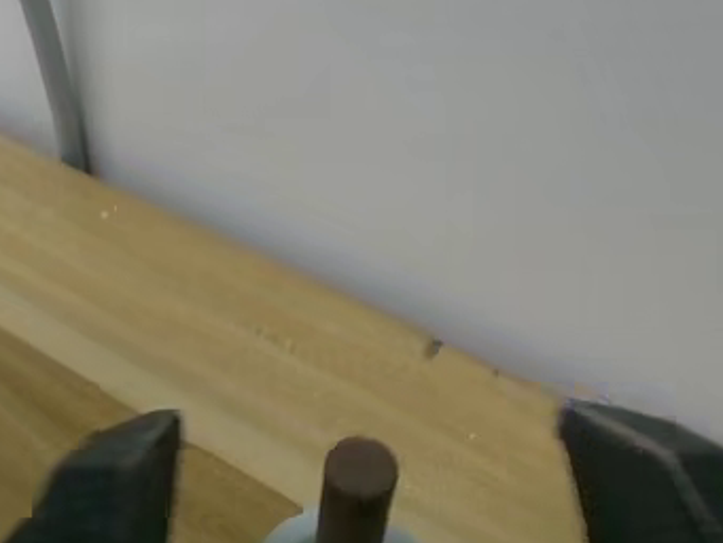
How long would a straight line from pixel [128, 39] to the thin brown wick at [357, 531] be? My estimate is 6.4 inches.
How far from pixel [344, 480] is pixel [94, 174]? 7.4 inches or so.
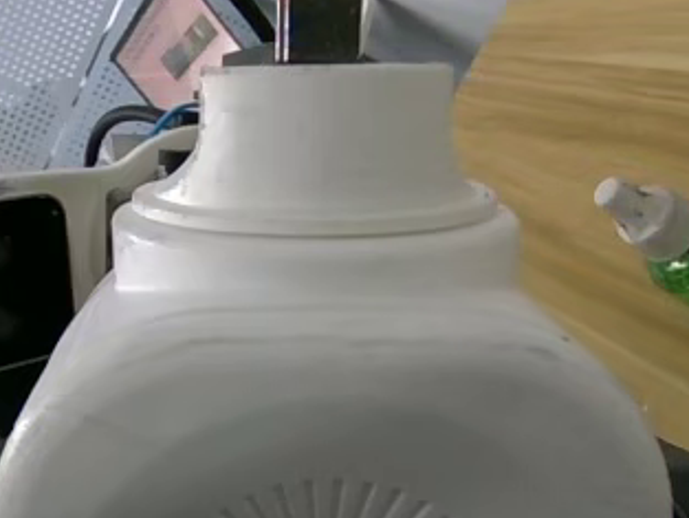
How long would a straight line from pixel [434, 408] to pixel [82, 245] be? My estimate is 5.9 inches.
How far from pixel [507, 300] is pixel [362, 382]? 0.6 inches or so.
